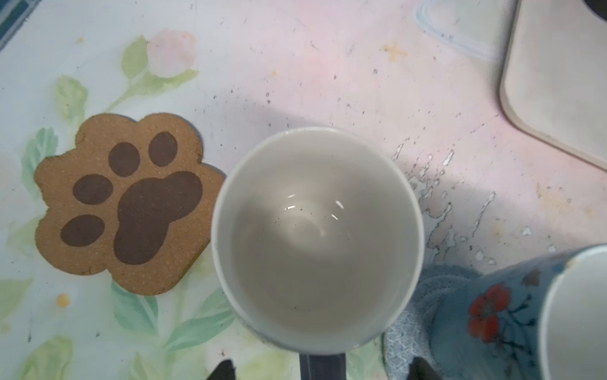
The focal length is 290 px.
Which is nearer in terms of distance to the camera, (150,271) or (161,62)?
(150,271)

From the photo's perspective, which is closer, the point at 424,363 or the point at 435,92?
the point at 424,363

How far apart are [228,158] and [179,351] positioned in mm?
120

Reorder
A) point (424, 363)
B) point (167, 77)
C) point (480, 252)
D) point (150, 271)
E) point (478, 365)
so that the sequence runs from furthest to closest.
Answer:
point (167, 77) → point (480, 252) → point (150, 271) → point (478, 365) → point (424, 363)

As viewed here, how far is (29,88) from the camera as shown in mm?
221

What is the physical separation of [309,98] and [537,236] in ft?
0.681

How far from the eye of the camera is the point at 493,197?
22.4cm

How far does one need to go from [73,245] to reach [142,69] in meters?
0.127

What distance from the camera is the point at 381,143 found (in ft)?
0.754

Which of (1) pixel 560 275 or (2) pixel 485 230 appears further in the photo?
(2) pixel 485 230

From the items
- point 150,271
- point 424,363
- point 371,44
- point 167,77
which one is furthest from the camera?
point 371,44

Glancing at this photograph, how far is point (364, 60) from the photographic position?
253 mm

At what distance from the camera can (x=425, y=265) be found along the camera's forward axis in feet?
0.662

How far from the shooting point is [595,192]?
0.232 meters

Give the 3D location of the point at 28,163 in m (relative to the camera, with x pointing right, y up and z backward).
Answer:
(-0.180, 0.016, -0.204)

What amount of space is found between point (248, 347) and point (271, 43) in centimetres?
21.6

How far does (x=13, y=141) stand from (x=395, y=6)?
314 millimetres

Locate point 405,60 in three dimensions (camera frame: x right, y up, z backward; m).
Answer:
(0.090, 0.105, -0.256)

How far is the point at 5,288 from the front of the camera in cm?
18.1

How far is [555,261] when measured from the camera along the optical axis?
0.103 metres

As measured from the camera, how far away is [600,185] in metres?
0.235

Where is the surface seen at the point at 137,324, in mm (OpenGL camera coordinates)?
(-99, -76, -180)

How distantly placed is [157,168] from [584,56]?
1.294 ft
